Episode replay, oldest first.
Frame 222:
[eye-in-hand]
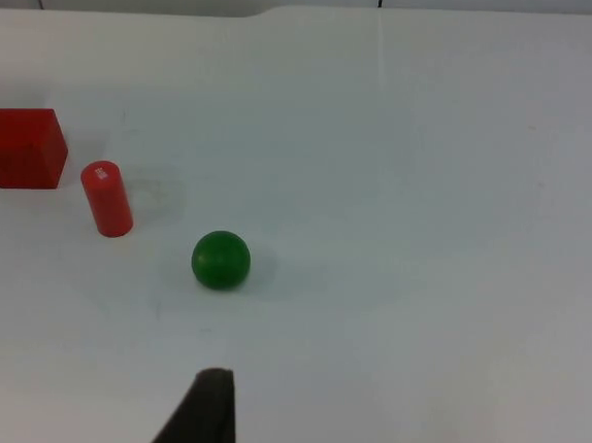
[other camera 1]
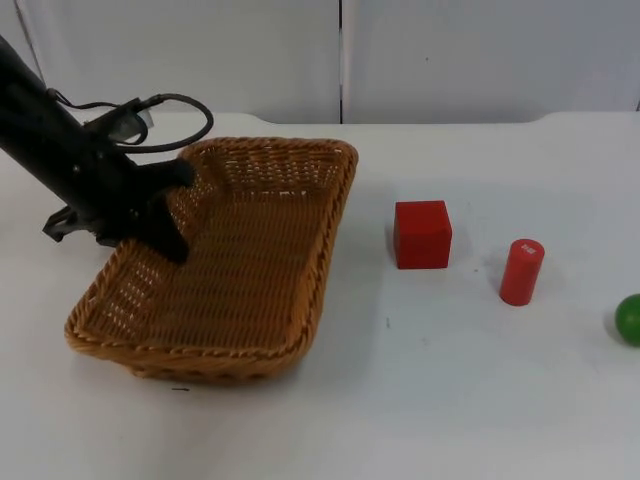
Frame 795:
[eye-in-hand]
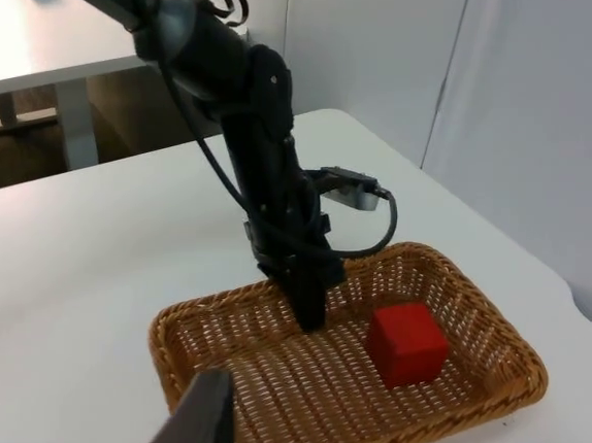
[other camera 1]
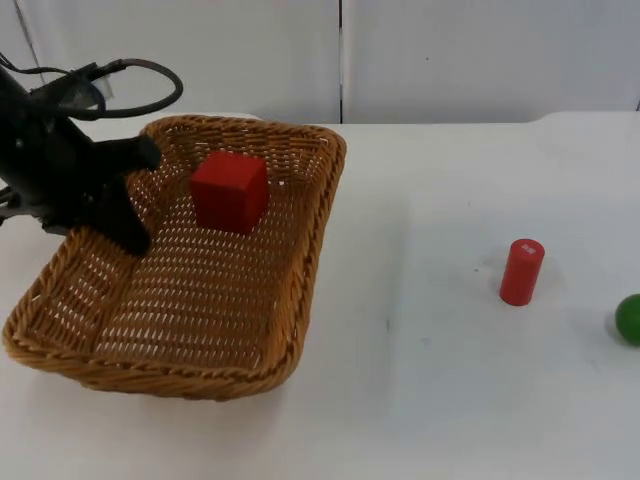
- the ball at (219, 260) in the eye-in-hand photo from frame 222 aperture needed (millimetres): 43
